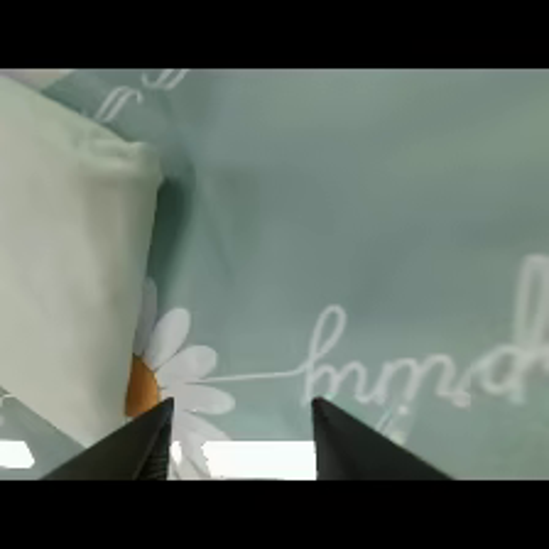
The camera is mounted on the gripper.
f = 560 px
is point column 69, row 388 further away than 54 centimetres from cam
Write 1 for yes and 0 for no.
0

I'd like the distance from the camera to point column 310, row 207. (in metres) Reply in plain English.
The depth of point column 310, row 207 is 0.194 metres.

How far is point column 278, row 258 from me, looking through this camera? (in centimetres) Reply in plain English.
Point column 278, row 258 appears at a camera distance of 20.8 centimetres.

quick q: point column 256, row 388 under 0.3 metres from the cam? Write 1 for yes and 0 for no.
1

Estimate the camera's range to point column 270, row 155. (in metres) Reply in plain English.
The depth of point column 270, row 155 is 0.195 metres.

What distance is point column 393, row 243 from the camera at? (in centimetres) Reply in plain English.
The depth of point column 393, row 243 is 18.2 centimetres.

